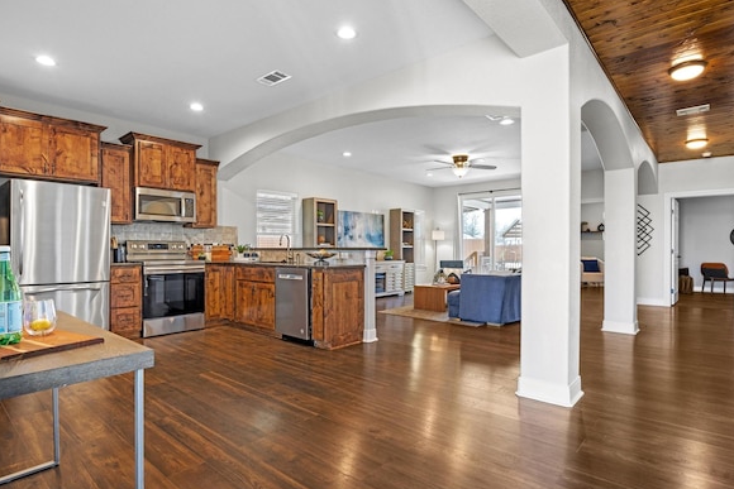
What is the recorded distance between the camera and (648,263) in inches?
310

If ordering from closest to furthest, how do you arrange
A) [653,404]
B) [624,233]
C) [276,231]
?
[653,404], [624,233], [276,231]

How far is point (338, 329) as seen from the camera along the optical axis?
4605 mm

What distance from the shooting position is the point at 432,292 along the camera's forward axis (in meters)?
6.97

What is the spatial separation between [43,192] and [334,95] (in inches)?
127

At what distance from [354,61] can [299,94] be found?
41.8 inches

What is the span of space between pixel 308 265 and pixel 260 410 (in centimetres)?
202

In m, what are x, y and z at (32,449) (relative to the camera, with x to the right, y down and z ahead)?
(-1.81, 1.11, 2.31)

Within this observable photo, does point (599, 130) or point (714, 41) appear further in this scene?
point (599, 130)

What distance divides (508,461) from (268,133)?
184 inches

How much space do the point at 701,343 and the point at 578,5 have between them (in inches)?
159

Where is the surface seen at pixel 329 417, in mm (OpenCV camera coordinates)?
(-238, 1109, 2702)

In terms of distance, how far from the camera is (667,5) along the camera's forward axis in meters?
2.82

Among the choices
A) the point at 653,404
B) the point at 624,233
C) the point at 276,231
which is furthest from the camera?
the point at 276,231

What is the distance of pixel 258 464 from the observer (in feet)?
7.03

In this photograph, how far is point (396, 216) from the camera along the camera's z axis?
32.9 ft

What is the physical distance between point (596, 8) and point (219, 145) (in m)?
5.15

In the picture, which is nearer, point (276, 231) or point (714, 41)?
point (714, 41)

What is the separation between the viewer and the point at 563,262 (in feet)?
9.66

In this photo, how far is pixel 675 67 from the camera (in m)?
3.75

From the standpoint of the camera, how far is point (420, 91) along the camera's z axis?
3847 millimetres

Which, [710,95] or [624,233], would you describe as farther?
[624,233]

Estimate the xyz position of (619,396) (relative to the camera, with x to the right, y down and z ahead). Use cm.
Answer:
(186, 112, 308)
